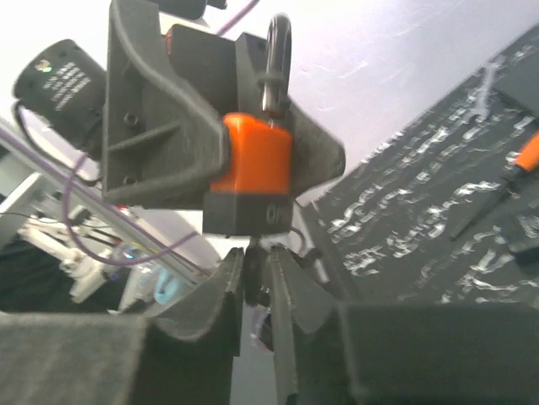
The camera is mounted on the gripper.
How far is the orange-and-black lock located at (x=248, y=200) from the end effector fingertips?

3.1 centimeters

